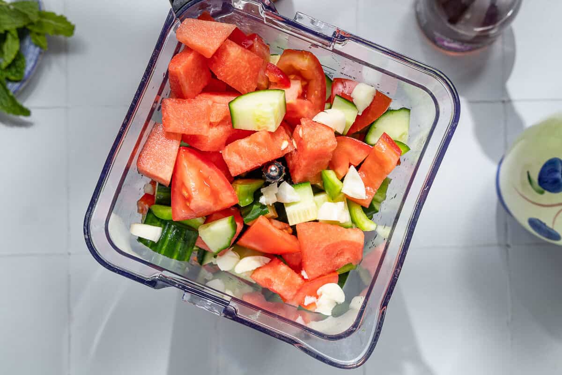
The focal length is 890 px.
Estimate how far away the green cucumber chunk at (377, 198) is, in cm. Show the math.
Edges: (391, 179), (366, 214)
Physical size ≈ 2.4 cm
Size in the image = √((391 - 366)² + (214 - 179)²) = 43 px
Distance from the camera = focal length × physical size / size in the image = 890 × 2.4 / 43 = 49.7 cm
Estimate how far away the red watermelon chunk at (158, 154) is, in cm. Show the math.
Edges: (178, 134), (156, 182)
Physical size ≈ 2.8 cm
Size in the image = √((178 - 156)² + (182 - 134)²) = 53 px
Distance from the camera = focal length × physical size / size in the image = 890 × 2.8 / 53 = 47.0 cm
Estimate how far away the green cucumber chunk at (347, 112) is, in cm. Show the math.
Edges: (335, 96), (349, 130)
Physical size ≈ 2.1 cm
Size in the image = √((349 - 335)² + (130 - 96)²) = 37 px
Distance from the camera = focal length × physical size / size in the image = 890 × 2.1 / 37 = 50.5 cm
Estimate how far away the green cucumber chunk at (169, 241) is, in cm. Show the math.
Edges: (143, 223), (194, 245)
Physical size ≈ 3.1 cm
Size in the image = √((194 - 143)² + (245 - 223)²) = 56 px
Distance from the camera = focal length × physical size / size in the image = 890 × 3.1 / 56 = 49.3 cm
